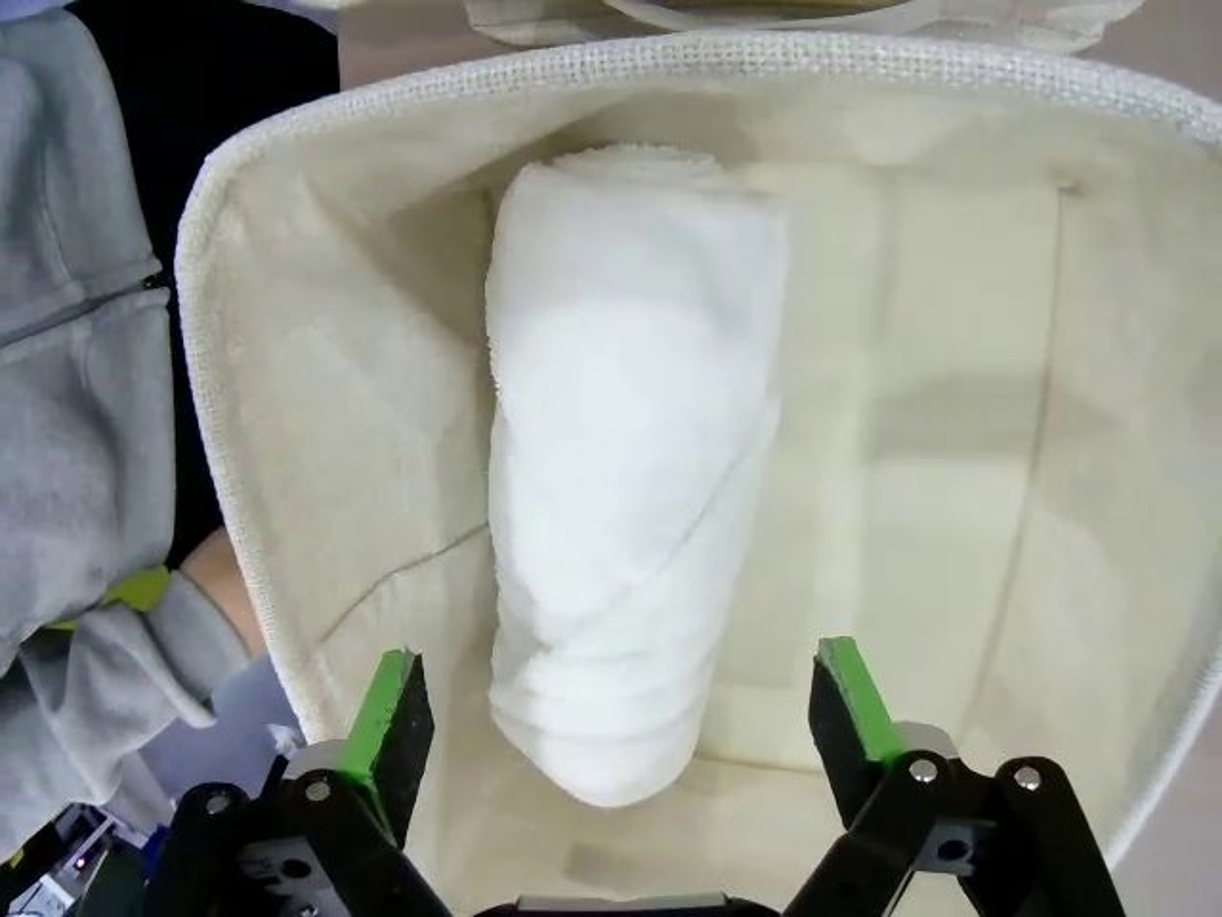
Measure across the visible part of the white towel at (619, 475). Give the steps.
Actual size: about 8.1 cm
Edge pixels: (489, 469), (759, 483)
Apparent size = sqrt((759 - 489)^2 + (483 - 469)^2) = 270 px
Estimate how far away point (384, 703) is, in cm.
11.8
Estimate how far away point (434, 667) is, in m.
0.239
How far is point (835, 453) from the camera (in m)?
0.239
